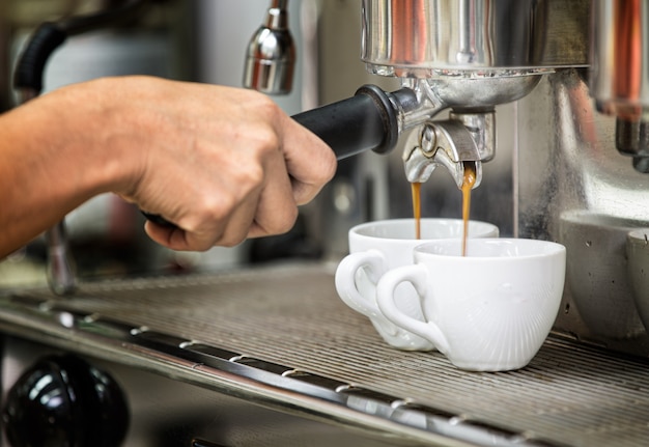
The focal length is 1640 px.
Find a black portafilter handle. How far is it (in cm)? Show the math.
Pixel: (353, 124)
Edges: (145, 214), (415, 98)
Apparent size = √((415 - 145)² + (214 - 98)²) = 294 px
True size ≈ 13.0 cm
Depth = focal length · true size / apparent size = 1640 · 13.0 / 294 = 72.5 cm
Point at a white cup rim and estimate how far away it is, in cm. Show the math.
Pixel: (490, 241)
Edges: (414, 249), (565, 248)
Apparent size = √((565 - 414)² + (249 - 248)²) = 151 px
True size ≈ 6.7 cm
Depth = focal length · true size / apparent size = 1640 · 6.7 / 151 = 72.8 cm
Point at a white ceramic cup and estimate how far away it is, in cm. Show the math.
Pixel: (480, 299)
Edges: (378, 301), (561, 295)
Apparent size = √((561 - 378)² + (301 - 295)²) = 183 px
True size ≈ 7.9 cm
Depth = focal length · true size / apparent size = 1640 · 7.9 / 183 = 70.8 cm
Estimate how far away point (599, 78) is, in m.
0.65
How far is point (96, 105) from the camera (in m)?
0.68
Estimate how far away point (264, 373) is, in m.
0.72
